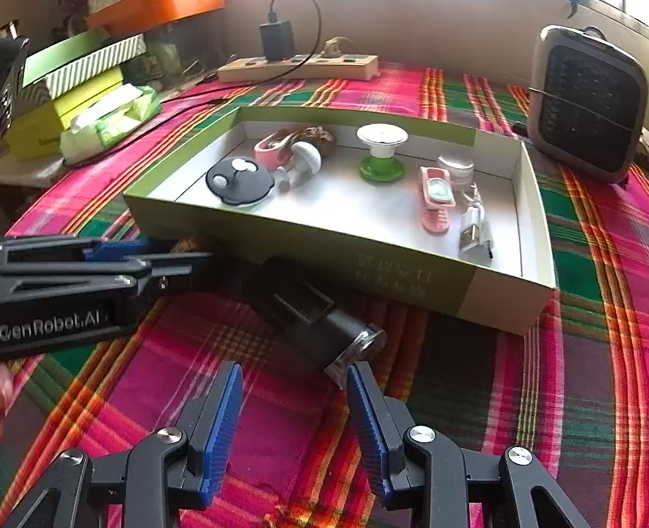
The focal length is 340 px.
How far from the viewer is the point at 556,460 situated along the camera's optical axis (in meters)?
0.097

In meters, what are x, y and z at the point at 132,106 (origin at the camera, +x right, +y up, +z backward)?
(-0.248, 0.216, -0.358)

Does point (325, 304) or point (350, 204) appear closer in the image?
point (325, 304)

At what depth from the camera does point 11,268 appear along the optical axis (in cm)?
7.7

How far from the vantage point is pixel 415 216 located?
0.201m

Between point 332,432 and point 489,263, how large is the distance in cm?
12.2

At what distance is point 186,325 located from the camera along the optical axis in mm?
157

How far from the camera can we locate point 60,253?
13.2 cm

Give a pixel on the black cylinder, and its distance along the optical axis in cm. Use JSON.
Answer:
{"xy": [310, 324], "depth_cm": 12.9}

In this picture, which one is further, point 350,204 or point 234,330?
point 350,204

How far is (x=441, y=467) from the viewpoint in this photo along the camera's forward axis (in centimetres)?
6.4

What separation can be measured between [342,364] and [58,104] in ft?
1.684

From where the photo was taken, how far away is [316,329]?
12.8 cm

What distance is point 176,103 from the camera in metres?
0.440

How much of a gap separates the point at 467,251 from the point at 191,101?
1.445 ft

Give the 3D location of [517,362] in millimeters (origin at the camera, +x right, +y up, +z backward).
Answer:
(90, -43, -132)

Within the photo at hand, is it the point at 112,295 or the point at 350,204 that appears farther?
the point at 350,204

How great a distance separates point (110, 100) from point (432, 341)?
0.463 meters
